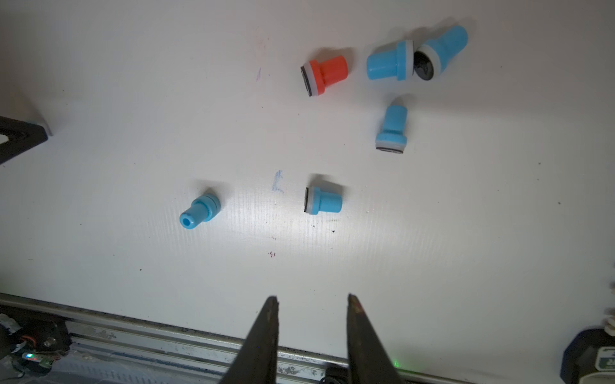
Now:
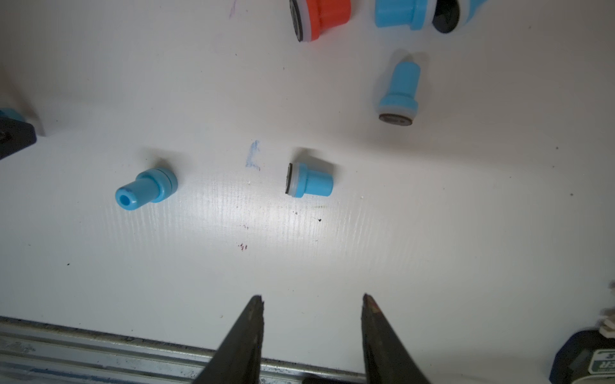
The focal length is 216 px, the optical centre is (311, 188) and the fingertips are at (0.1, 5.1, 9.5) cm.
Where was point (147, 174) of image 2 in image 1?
[199, 201]
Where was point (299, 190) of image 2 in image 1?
[315, 209]
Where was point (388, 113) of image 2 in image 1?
[381, 146]
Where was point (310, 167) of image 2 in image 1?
[323, 189]
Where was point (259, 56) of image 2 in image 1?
[280, 107]
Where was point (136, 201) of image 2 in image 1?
[193, 222]
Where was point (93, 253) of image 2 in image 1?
[158, 260]
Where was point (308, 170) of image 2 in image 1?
[321, 192]
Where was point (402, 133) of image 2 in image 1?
[396, 160]
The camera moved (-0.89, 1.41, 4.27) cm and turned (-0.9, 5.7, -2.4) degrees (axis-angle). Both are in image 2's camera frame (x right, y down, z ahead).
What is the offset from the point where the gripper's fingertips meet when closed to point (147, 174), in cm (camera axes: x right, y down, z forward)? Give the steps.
Same point in image 1: (199, 201)
Lens distortion: small
Corrected for the turn = (199, 201) rotated by (0.9, -5.7, 2.4) degrees = (170, 193)
Disparity in x = 170 − 147 = 23 px
Pixels from centre = 170 − 311 = -141 px
Depth = (focal length × move right − pixels from centre × move ahead) / disparity = (216 × (-0.89) − (-141) × 4.27) / 23 = (-192.24 − (-602.07)) / 23 = 409.83 / 23 = 17.8 cm
Right of the camera = (x − centre x) × depth / focal length = (147 − 311) × 17.8 / 216 = -13.5 cm
Down from the camera = (y − centre y) × depth / focal length = (174 − 188) × 17.8 / 216 = -1.2 cm
Offset = (right, down, depth) − fingertips = (-13.5, -1.2, 17.8) − (0.1, 5.1, 9.5) = (-13.6, -6.3, 8.3) cm
Would closing now pinch that exact spot? no
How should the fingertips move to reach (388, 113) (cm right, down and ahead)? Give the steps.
Same point in image 1: (381, 146)
Lens distortion: small
Corrected for the turn = (381, 146) rotated by (0.9, -5.7, 2.4) degrees = (360, 146)
Disparity in y = 146 − 113 = 33 px
Pixels from centre = 146 − 188 = -42 px
Depth = (focal length × move down − pixels from centre × move ahead) / disparity = (216 × 1.41 − (-42) × 4.27) / 33 = (304.56 − (-179.34)) / 33 = 483.9 / 33 = 14.7 cm
Right of the camera ≈ 5.2 cm
Down from the camera ≈ -4.8 cm
Offset = (right, down, depth) − fingertips = (5.2, -4.8, 14.7) − (0.1, 5.1, 9.5) = (5.1, -9.9, 5.2) cm
Would closing now pinch that exact spot? no
